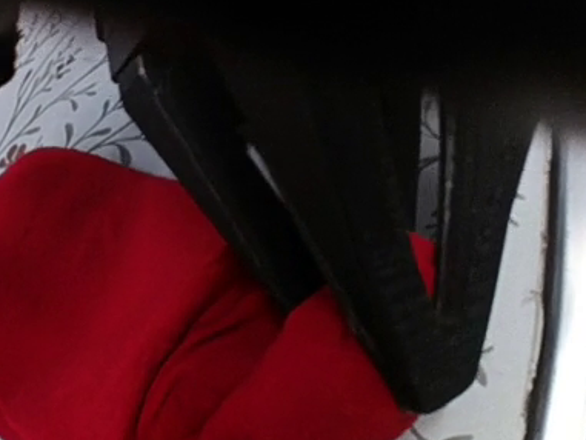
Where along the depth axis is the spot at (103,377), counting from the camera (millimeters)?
124 millimeters.

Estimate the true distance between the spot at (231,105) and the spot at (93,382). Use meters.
About 0.081 meters, straight-line.

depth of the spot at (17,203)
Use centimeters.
Approximately 15.8 centimeters.

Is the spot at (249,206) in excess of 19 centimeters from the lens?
no

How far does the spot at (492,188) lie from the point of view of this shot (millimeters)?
About 85 millimeters from the camera.

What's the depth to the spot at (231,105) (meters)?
I'd estimate 0.093 meters.

